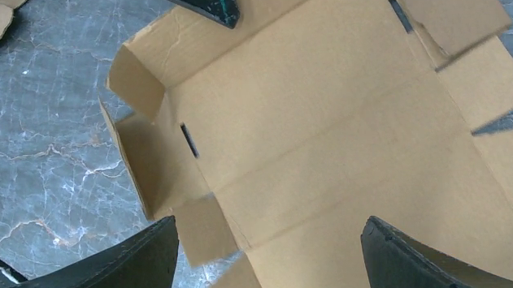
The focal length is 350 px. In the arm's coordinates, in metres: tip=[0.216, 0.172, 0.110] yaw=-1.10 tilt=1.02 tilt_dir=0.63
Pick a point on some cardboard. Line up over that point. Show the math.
Cardboard: pixel (321, 113)
Going straight down, the gripper lands at: (307, 223)
Offset right in the image ≈ 0.011 m
Offset up in the image ≈ 0.080 m
Image right, in the arm's axes = (cos(yaw), sin(yaw)) = (cos(-1.10), sin(-1.10)) = (0.454, -0.891)
Image up, in the arm's axes = (-sin(yaw), cos(yaw)) = (0.891, 0.454)
Move = offset right × image right + offset up × image up = 0.011 × (0.454, -0.891) + 0.080 × (0.891, 0.454) = (0.076, 0.027) m
Target = tip + move = (0.216, 0.172) + (0.076, 0.027) = (0.292, 0.199) m
Length of the move = √(0.076² + 0.027²) = 0.081 m
Lined up before moving (within 0.02 m)? 0.081 ≥ 0.02, so no
